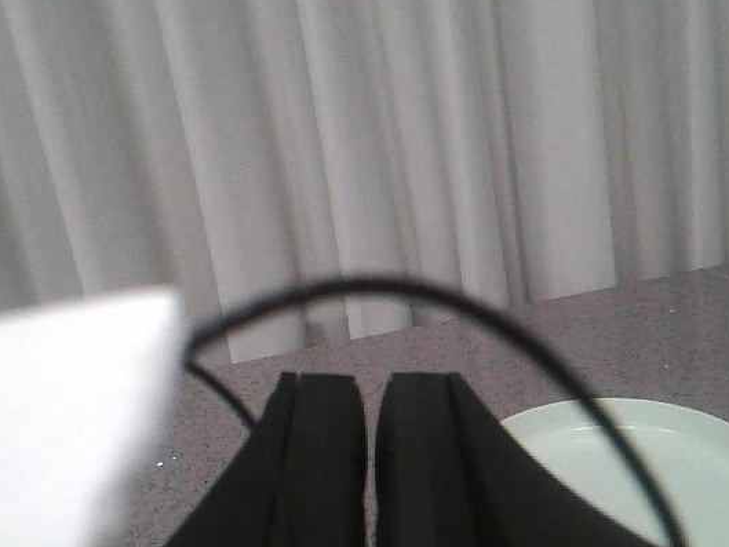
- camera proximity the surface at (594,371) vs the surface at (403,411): The surface at (403,411).
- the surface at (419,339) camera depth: 71.7 cm.
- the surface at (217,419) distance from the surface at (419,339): 22.5 cm.
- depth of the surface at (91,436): 18.7 cm.
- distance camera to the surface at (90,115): 67.3 cm.
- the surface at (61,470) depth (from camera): 17.9 cm.
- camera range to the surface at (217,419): 61.9 cm.
